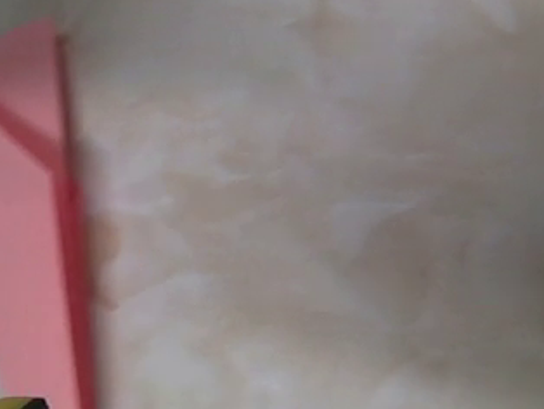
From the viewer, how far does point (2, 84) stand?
25.4cm

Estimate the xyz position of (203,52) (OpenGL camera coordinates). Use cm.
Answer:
(-2.0, 4.6, -20.8)

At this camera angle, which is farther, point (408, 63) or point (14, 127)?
point (14, 127)

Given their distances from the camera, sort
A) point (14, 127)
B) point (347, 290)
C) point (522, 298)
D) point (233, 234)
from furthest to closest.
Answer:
point (14, 127)
point (233, 234)
point (347, 290)
point (522, 298)

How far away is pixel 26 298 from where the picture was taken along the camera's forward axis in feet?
0.738

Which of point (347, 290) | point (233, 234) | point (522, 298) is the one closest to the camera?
point (522, 298)

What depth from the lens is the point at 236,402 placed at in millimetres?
180

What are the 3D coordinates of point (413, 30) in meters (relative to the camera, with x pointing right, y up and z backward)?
(0.036, 0.045, -0.172)

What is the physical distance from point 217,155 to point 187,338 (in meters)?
0.051

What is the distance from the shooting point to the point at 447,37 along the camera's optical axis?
0.166 meters

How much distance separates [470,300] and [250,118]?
8.1 cm

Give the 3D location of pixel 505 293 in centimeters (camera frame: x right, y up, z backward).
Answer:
(5.2, -2.0, -14.8)

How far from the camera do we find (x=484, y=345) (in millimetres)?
149

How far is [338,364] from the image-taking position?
166 mm

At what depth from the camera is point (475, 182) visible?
156mm

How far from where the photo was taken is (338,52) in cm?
18.3

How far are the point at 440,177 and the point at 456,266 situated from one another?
0.022 meters

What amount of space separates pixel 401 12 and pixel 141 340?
11.6 centimetres

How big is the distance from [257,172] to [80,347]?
0.075 metres

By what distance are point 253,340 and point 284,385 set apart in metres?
0.015

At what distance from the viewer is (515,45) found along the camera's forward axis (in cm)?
15.6

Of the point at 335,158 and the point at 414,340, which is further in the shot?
the point at 335,158

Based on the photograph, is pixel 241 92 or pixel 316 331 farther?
pixel 241 92
